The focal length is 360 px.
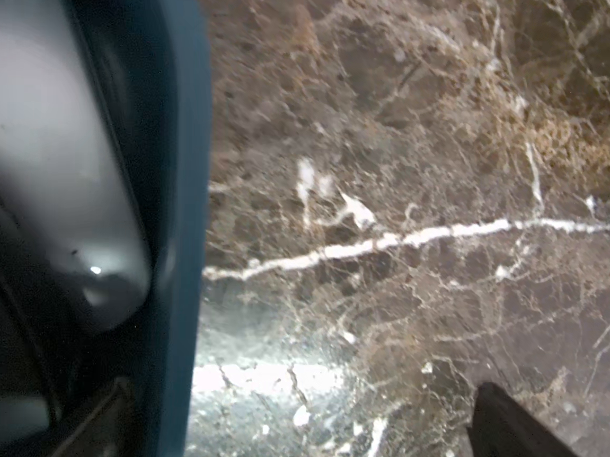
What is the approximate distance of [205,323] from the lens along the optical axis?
5.71 inches

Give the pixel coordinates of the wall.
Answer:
(183, 157)

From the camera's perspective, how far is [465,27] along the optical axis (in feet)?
0.503

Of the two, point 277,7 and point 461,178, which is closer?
point 277,7

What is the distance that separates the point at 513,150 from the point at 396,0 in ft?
0.304

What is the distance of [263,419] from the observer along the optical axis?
0.165 m

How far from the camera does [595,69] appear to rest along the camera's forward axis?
0.609ft

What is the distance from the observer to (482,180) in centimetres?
17.6

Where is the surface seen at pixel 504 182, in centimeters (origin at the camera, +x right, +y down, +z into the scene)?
(10.1, -2.2, 18.1)

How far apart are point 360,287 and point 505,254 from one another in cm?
8.6

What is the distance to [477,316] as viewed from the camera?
0.196 meters

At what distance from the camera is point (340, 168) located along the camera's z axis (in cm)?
14.9

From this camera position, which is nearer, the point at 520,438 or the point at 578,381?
the point at 520,438

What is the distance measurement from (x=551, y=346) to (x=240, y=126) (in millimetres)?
221

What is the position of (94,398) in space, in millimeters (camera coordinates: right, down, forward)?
(-49, 37, 86)

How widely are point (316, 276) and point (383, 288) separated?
35mm

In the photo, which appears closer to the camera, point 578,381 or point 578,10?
point 578,10

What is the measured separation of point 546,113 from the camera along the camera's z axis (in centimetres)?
18.0
